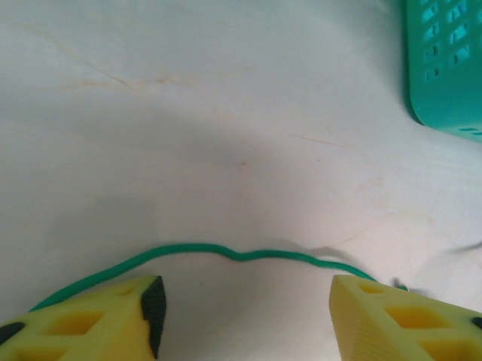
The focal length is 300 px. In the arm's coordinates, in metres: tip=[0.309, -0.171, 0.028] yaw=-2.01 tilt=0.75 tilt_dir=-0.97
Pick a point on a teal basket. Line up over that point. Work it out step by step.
Teal basket: pixel (444, 28)
Spot straight below the gripper: (231, 284)
Gap right in the picture ≈ 0.090 m
Gap up in the picture ≈ 0.107 m
Picture right, in the arm's axes = (cos(yaw), sin(yaw)) = (cos(-2.01), sin(-2.01)) = (-0.425, -0.905)
Picture up, in the arm's axes = (-sin(yaw), cos(yaw)) = (0.905, -0.425)
Move = gap right · picture right + gap up · picture up = 0.090 · (-0.425, -0.905) + 0.107 · (0.905, -0.425) = (0.059, -0.127) m
Target = tip + move = (0.309, -0.171) + (0.059, -0.127) = (0.368, -0.298) m
Distance to move = √(0.059² + (-0.127)²) = 0.140 m
Lined up before the move (within 0.02 m)? 0.140 ≥ 0.02, so no
